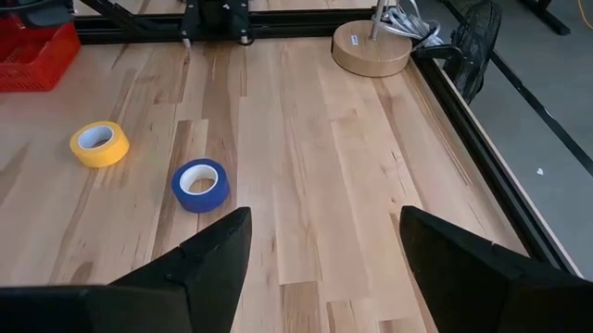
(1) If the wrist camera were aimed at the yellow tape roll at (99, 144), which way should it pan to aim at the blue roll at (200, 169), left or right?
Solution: Right.
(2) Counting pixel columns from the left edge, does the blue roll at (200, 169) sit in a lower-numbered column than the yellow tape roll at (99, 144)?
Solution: No.
